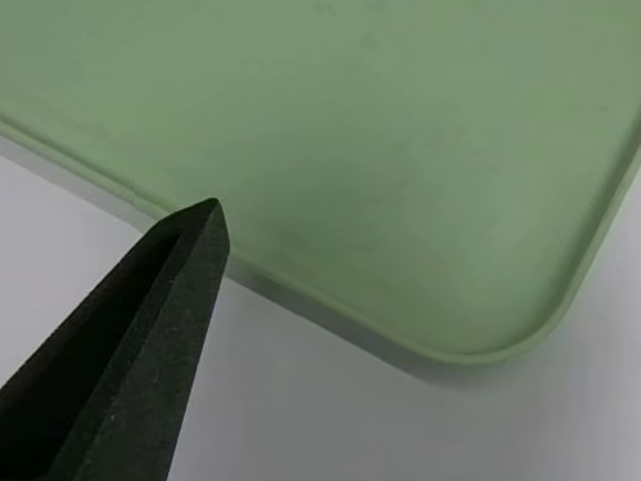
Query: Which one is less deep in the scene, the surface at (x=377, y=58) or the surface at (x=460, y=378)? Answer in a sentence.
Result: In the depth comparison of the surface at (x=377, y=58) and the surface at (x=460, y=378), the closer one is the surface at (x=460, y=378).
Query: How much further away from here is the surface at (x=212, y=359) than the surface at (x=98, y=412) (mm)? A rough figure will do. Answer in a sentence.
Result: The surface at (x=212, y=359) sits deeper in the scene than the surface at (x=98, y=412), by 170 millimeters.
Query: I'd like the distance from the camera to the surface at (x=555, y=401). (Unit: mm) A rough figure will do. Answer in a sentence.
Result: The distance from the camera to the surface at (x=555, y=401) is 238 millimeters.
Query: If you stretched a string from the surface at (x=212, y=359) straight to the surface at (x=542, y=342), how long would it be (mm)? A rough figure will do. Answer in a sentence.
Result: The segment joining the surface at (x=212, y=359) and the surface at (x=542, y=342) has a length of 99 millimeters.
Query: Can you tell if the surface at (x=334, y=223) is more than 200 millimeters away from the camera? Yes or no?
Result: Yes.
